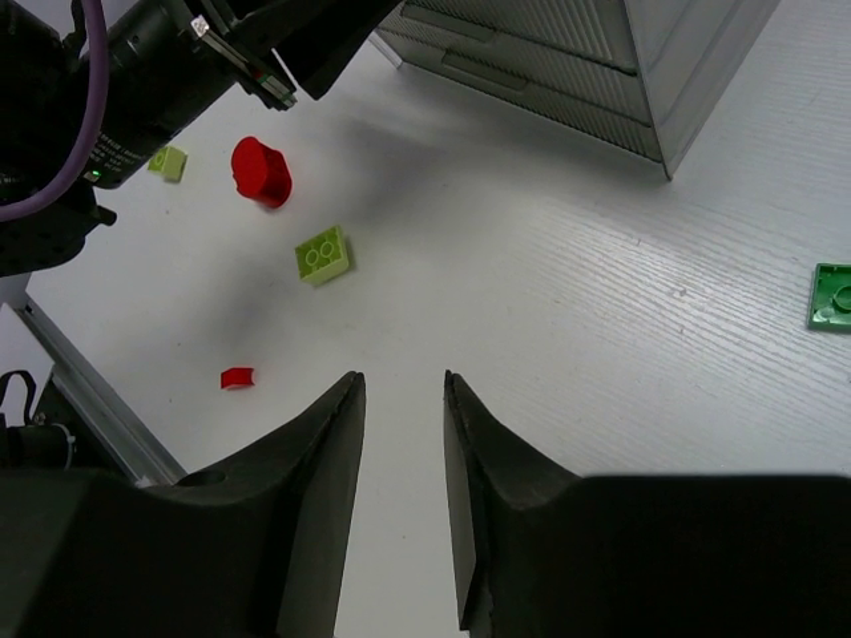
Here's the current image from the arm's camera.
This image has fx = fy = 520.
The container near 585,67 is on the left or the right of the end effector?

right

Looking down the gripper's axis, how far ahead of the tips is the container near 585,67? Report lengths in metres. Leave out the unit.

0.173

